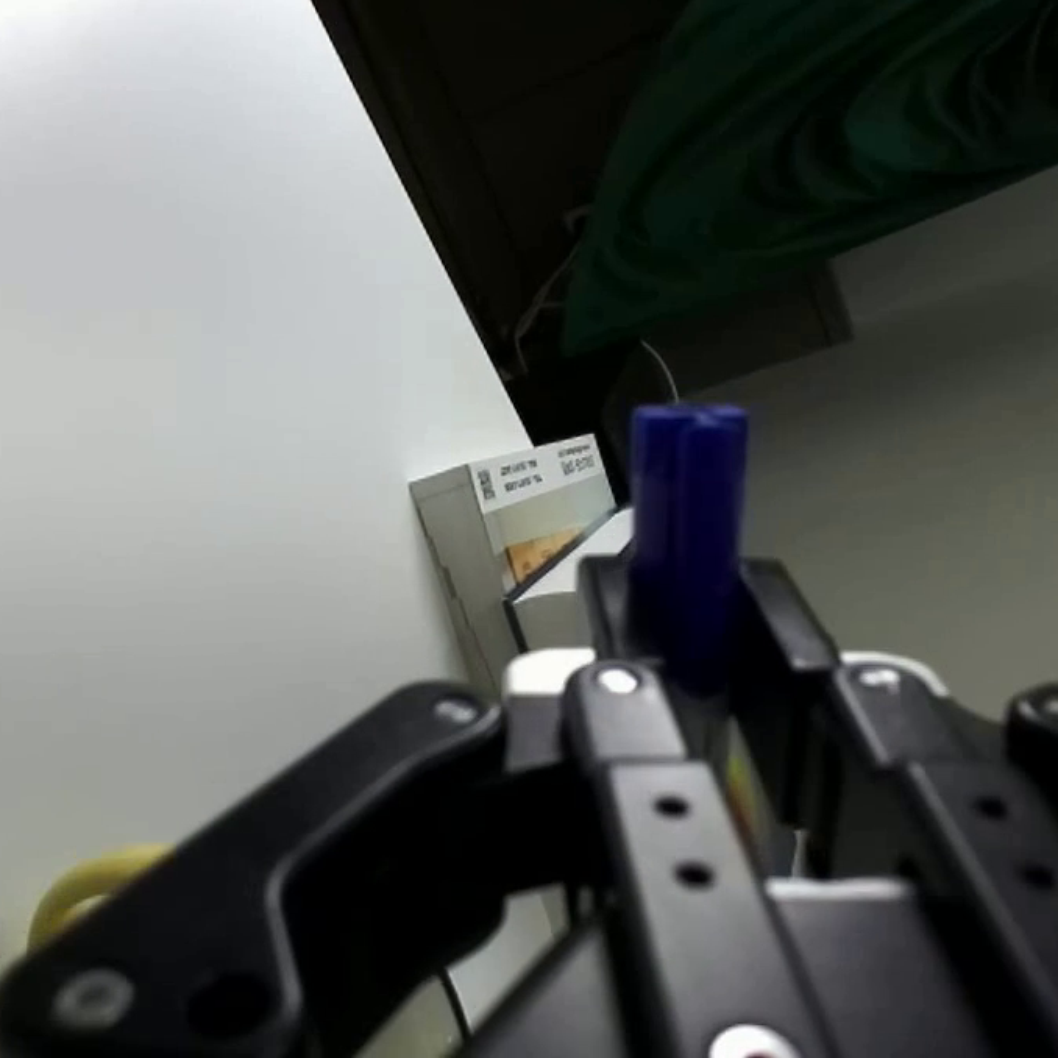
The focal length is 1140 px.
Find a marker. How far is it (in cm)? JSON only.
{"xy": [693, 520], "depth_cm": 15.0}
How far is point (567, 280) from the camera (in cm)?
251.7
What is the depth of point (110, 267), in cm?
40.4
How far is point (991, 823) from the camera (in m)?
0.096
